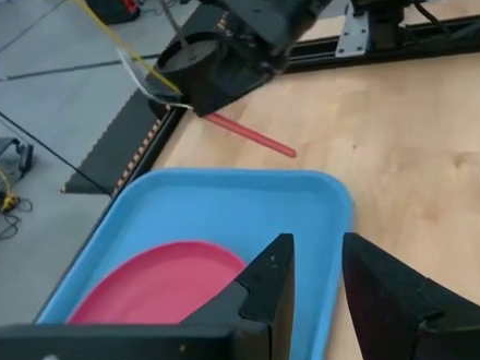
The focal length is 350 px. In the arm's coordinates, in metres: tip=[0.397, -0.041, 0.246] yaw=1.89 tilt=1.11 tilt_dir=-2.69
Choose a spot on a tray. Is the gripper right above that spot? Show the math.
Tray: pixel (226, 207)
Spot straight below the gripper: below the image
Gap right in the image: about -0.163 m
Gap up in the image: about 0.248 m
Image right, in the arm's axes = (cos(yaw), sin(yaw)) = (cos(1.89), sin(1.89)) = (-0.314, 0.949)
Image up, in the arm's axes = (-sin(yaw), cos(yaw)) = (-0.949, -0.314)
Move = gap right * image right + gap up * image up = -0.163 * (-0.314, 0.949) + 0.248 * (-0.949, -0.314) = (-0.184, -0.233) m
New position = tip + move = (0.397, -0.041) + (-0.184, -0.233) = (0.213, -0.274) m
Distance to move = sqrt((-0.184)^2 + (-0.233)^2) = 0.297 m
Lined up (within 0.02 m)? 0.297 >= 0.02, so no
